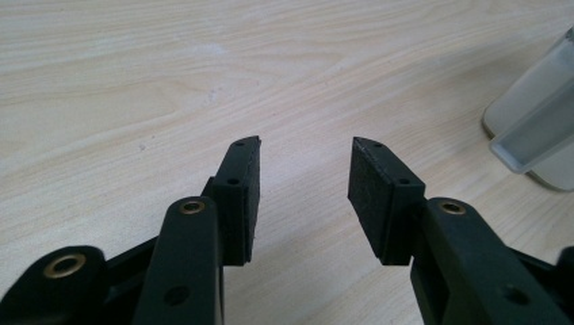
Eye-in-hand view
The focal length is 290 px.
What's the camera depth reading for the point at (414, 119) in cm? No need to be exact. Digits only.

19

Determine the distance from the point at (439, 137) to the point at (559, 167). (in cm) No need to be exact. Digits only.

6

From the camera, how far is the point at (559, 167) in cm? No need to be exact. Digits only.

17

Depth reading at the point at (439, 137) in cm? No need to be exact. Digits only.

19

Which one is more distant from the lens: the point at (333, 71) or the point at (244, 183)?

point at (333, 71)

